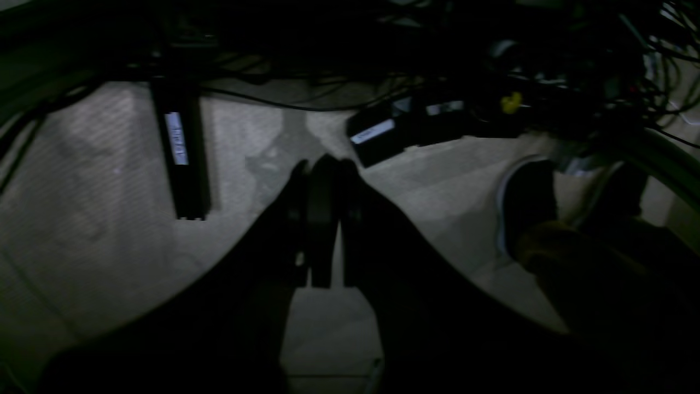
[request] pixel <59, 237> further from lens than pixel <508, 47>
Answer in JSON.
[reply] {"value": true}
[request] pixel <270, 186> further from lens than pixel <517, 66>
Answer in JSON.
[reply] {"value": true}
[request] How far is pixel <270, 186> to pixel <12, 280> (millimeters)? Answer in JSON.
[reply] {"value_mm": 539}
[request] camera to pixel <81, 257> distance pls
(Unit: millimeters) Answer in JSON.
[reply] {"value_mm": 567}
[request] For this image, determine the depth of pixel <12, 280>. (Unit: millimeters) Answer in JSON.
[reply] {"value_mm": 567}
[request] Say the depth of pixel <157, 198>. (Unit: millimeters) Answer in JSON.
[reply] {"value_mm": 530}
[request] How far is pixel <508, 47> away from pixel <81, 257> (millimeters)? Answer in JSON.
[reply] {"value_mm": 800}
